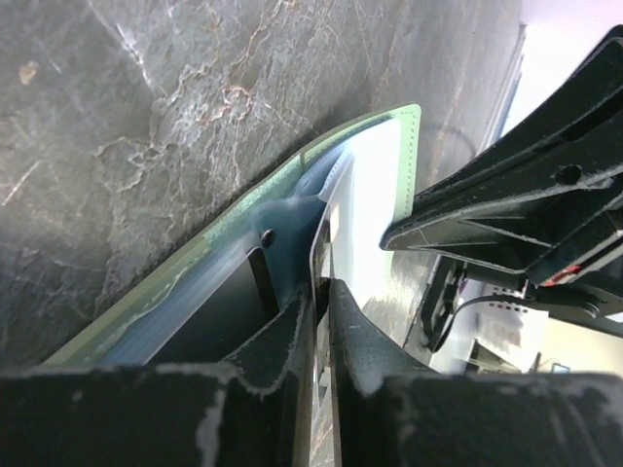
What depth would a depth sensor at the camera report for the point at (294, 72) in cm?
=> 12.5 centimetres
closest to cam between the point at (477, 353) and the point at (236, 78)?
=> The point at (236, 78)
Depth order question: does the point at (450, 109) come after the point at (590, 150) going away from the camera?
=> Yes
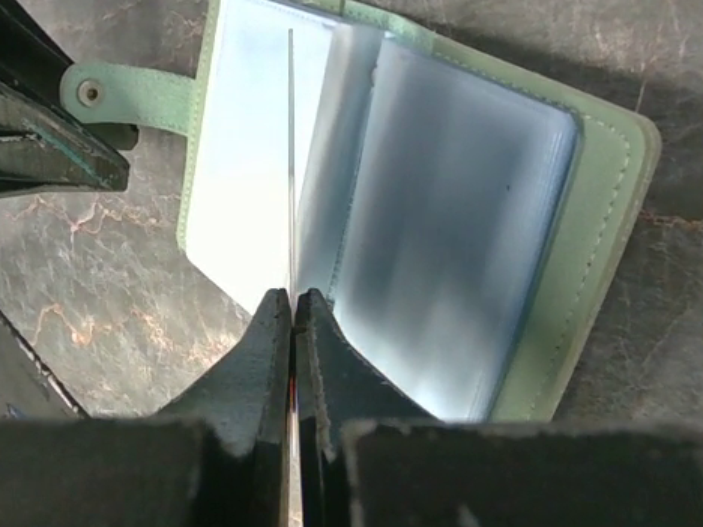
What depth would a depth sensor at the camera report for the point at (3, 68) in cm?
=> 19.4 centimetres
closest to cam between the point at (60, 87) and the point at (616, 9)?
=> The point at (616, 9)
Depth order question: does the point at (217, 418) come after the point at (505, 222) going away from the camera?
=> No
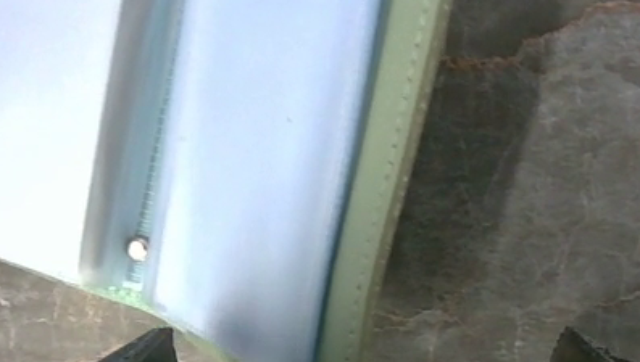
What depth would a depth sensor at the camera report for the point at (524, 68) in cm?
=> 15.3 centimetres
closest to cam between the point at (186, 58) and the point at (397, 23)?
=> The point at (397, 23)
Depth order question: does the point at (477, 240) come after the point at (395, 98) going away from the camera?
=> Yes
